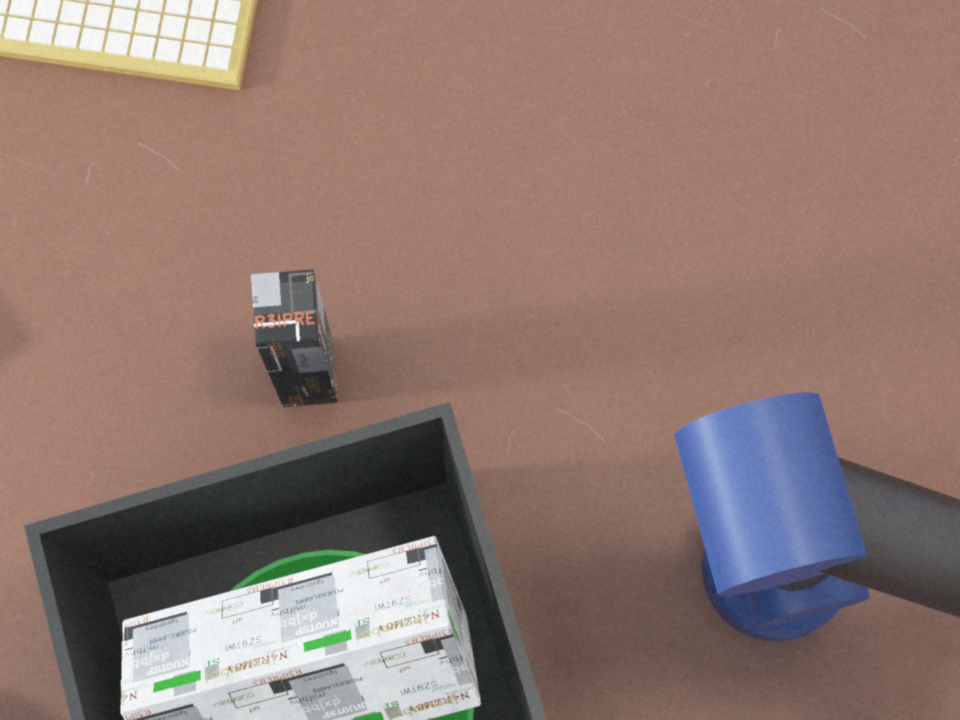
Report the depth difference of the spot at pixel x=878, y=354 with respect to the box near x=294, y=337. 7.3 in
Report the depth difference of the spot at pixel x=632, y=541 with respect to the spot at pixel x=920, y=503. 14.8 in
Report the depth difference of the spot at pixel x=353, y=591 with respect to the spot at pixel x=761, y=465. 6.4 in
Report the depth difference of the spot at pixel x=155, y=553 with respect to the spot at pixel x=348, y=655. 8.7 in
Give me the direct distance from the spot at pixel x=761, y=465 to the box near x=294, y=337. 14.5 in
